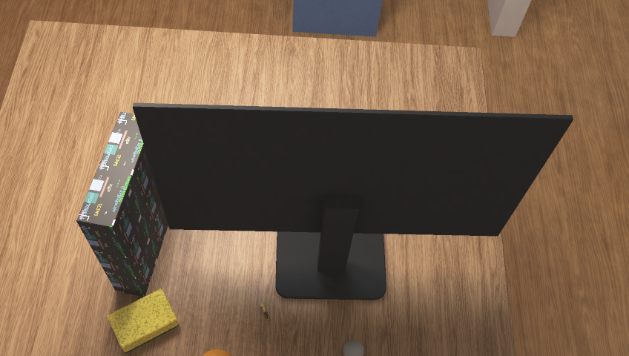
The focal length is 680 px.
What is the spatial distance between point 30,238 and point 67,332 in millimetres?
222

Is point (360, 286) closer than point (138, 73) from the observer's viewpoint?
Yes

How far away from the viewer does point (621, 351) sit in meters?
2.253

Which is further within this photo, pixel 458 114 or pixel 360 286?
pixel 360 286

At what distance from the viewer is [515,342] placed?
2252 mm

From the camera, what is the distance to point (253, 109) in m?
0.935

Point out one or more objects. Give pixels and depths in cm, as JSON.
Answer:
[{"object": "box", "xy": [124, 211], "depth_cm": 110.7}, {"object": "sponge", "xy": [142, 320], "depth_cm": 126.0}, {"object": "monitor", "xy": [340, 178], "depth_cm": 109.3}, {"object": "ball", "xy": [353, 348], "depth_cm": 125.2}]

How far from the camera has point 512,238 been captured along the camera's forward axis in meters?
2.446

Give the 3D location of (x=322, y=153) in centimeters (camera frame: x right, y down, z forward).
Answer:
(1.2, -3.7, 102.8)

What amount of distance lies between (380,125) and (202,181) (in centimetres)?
31.6

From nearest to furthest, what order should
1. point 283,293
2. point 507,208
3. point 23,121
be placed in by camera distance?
1. point 507,208
2. point 283,293
3. point 23,121

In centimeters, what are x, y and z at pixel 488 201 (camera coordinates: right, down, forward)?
(29.6, 4.0, 116.0)

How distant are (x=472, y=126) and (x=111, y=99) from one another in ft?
2.992

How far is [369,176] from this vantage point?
1087 mm

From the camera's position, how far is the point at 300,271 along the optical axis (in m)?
1.355

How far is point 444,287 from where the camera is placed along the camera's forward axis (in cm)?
136.3

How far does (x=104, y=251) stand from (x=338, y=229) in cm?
40.1

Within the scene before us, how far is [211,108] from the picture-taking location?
93.2 centimetres
